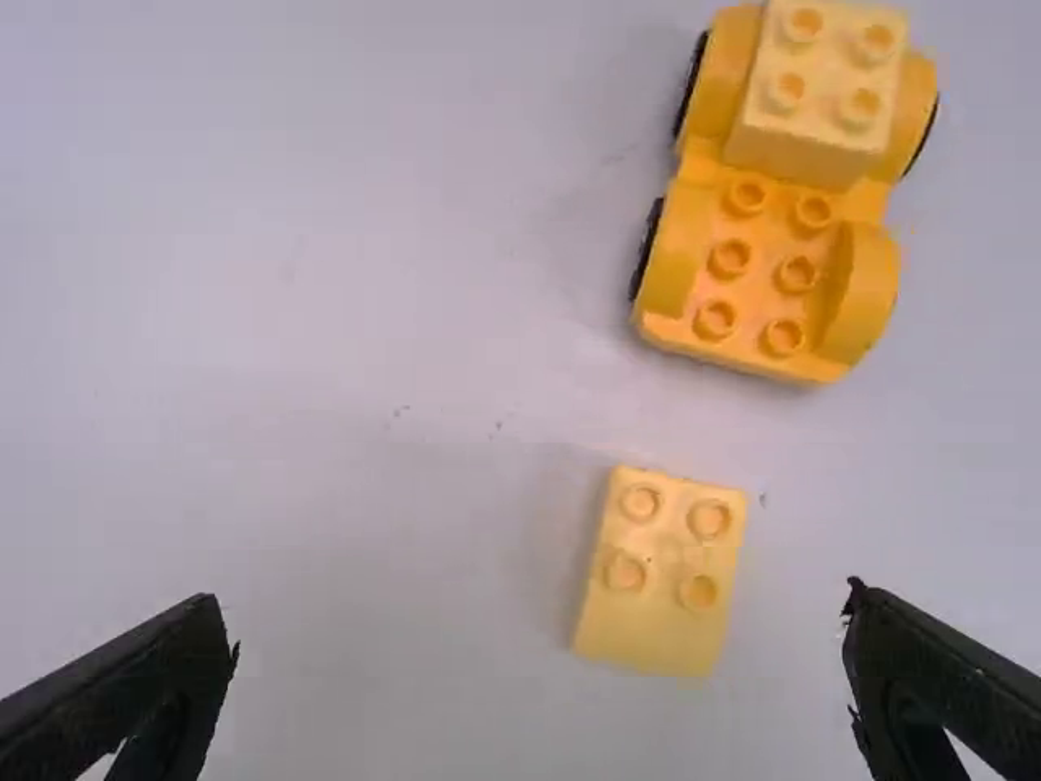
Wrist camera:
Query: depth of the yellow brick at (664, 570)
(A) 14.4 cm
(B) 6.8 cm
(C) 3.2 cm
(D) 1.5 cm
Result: (A)
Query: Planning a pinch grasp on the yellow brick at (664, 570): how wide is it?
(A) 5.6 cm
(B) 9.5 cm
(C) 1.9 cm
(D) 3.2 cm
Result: (D)
